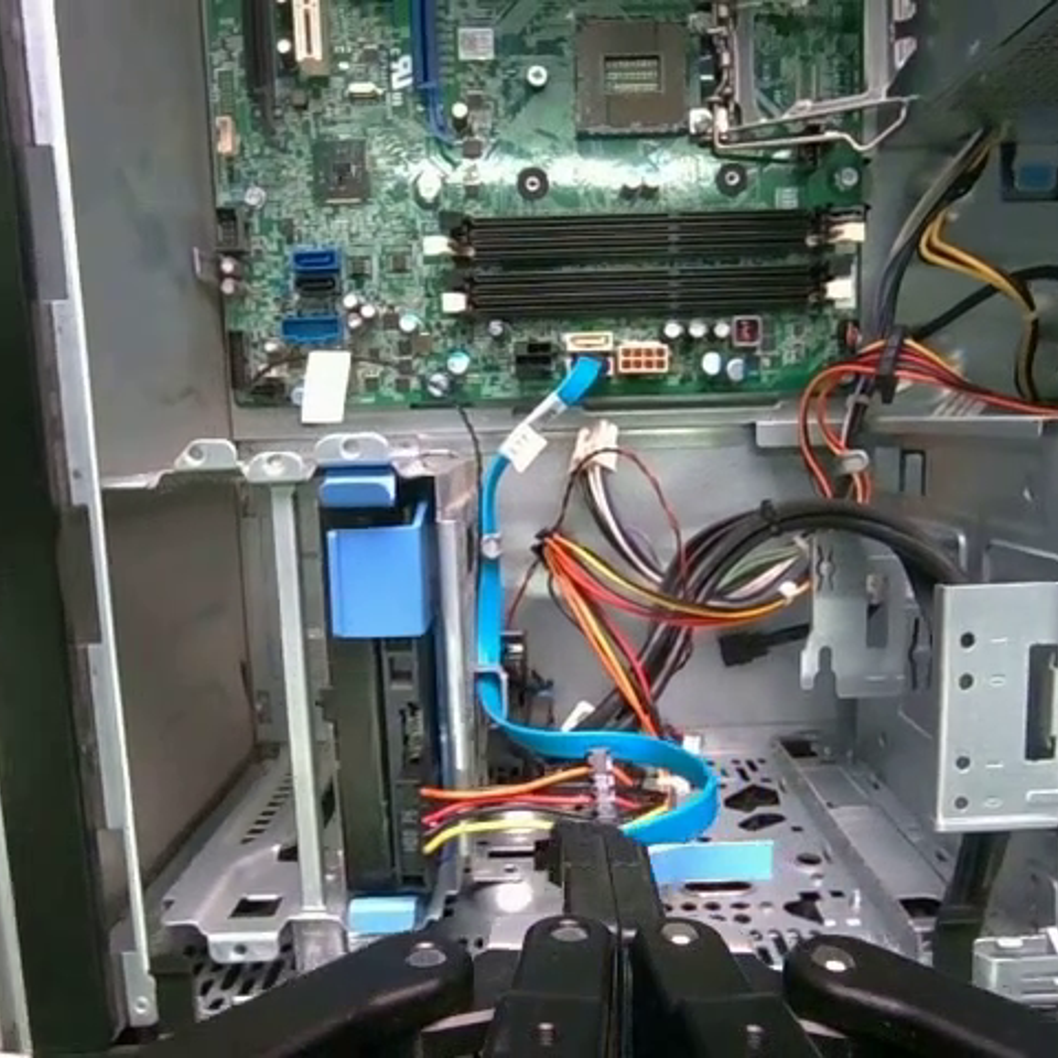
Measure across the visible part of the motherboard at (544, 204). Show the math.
Physical size ~ 24.2 cm
Endpoints: (219, 204), (860, 204)
Size in the image = 860 - 219 = 641 px
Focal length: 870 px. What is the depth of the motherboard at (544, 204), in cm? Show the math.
Depth = focal length * physical size / size in the image = 870 * 24.2 / 641 = 32.8 cm
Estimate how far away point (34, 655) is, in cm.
19.0
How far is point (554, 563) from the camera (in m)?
0.310
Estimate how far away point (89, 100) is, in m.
0.246
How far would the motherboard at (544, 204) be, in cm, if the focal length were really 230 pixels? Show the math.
Depth = focal length * physical size / size in the image = 230 * 24.2 / 641 = 8.7 cm
